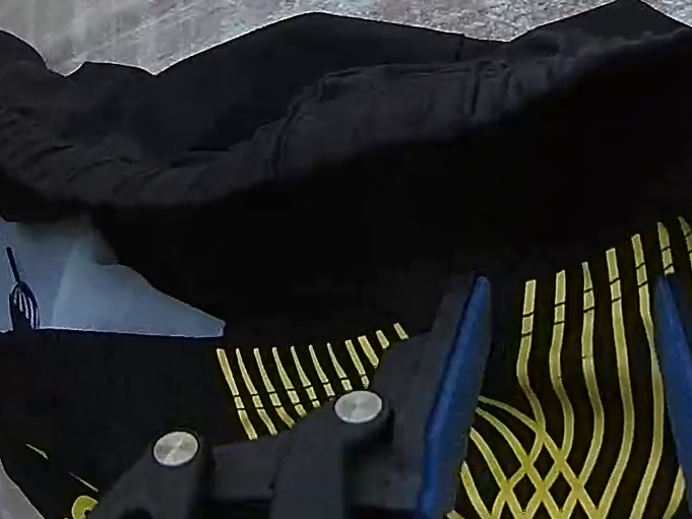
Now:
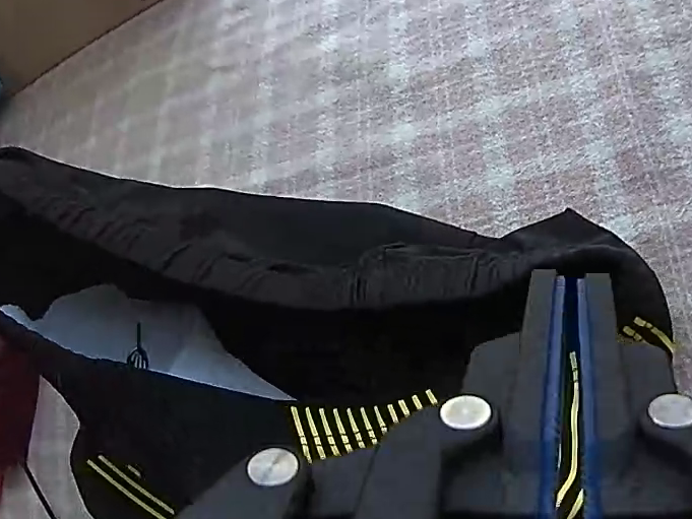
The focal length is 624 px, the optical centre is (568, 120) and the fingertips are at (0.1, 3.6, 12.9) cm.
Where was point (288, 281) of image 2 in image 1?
[183, 176]
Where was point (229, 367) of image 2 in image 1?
[133, 295]
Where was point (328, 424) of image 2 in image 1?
[267, 370]
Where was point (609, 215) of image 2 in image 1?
[675, 3]
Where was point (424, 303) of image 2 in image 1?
[386, 150]
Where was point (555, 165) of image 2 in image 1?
out of view
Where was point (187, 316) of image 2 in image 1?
[77, 231]
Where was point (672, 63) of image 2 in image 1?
out of view
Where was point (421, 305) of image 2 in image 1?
[384, 153]
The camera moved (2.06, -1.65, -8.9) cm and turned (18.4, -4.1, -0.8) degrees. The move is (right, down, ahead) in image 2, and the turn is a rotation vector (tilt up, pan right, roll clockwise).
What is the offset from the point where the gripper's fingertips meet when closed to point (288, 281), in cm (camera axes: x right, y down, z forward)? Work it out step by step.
Same point in image 1: (183, 176)
Lens distortion: too large to triangulate
Estimated depth ≈ 20.6 cm
Right of the camera ≈ -10.2 cm
Down from the camera ≈ 5.9 cm
Offset = (right, down, depth) − fingertips = (-10.2, 5.9, 20.6) − (0.1, 3.6, 12.9) = (-10.3, 2.3, 7.7) cm
Is that point where the fingertips would close? no
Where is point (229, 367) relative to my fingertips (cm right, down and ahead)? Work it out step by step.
Same point in image 1: (133, 295)
Lens distortion: too large to triangulate
Estimated depth ≈ 21.2 cm
Right of the camera ≈ -13.8 cm
Down from the camera ≈ 10.0 cm
Offset = (right, down, depth) − fingertips = (-13.8, 10.0, 21.2) − (0.1, 3.6, 12.9) = (-13.9, 6.4, 8.3) cm
Is that point where the fingertips would close? no
